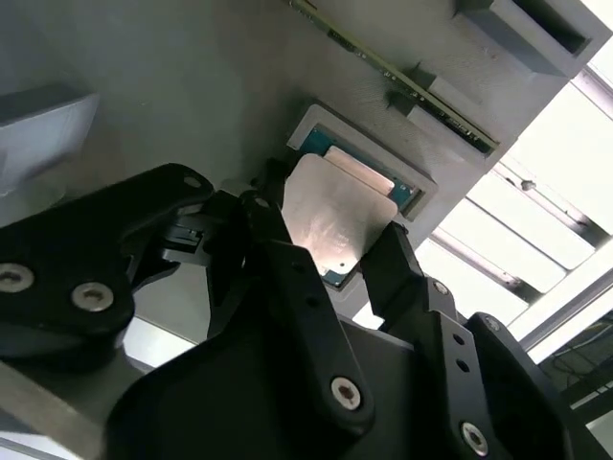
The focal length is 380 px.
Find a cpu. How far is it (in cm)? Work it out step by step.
Pixel: (334, 224)
Edges: (285, 181), (368, 248)
Apparent span = sqrt((368 - 285)^2 + (248 - 181)^2) = 107 px
Actual span: about 4.2 cm
Distance from the camera = focal length * actual span / apparent span = 380 * 4.2 / 107 = 14.9 cm
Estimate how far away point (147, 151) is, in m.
0.15
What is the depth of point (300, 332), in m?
0.07
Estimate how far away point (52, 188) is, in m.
0.16
